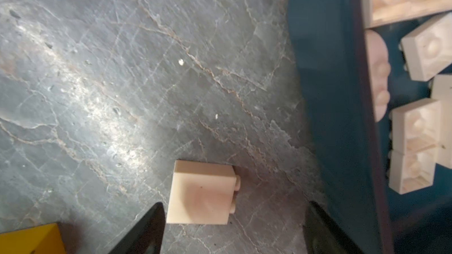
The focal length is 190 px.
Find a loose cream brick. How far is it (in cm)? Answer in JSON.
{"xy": [202, 192], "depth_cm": 11.7}
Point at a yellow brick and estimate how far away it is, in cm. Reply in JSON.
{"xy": [18, 253], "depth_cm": 9.9}
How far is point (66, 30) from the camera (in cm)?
10.0
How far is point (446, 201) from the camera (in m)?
0.174
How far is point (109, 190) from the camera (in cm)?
12.0
